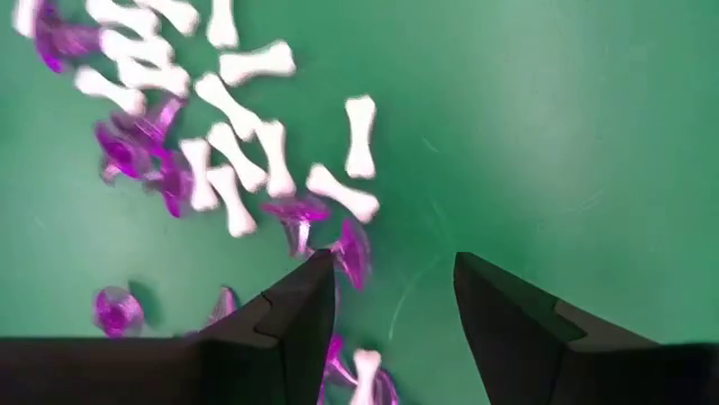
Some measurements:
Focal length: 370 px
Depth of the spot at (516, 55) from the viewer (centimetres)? Roughly 11 centimetres from the viewpoint.
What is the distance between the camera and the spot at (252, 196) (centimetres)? The spot at (252, 196) sits about 13 centimetres away.
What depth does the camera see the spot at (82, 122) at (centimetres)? Maybe 13 centimetres.
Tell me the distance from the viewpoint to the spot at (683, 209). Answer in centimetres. 11 centimetres, roughly.
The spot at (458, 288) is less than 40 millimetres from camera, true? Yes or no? no
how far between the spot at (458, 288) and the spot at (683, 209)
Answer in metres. 0.07 metres
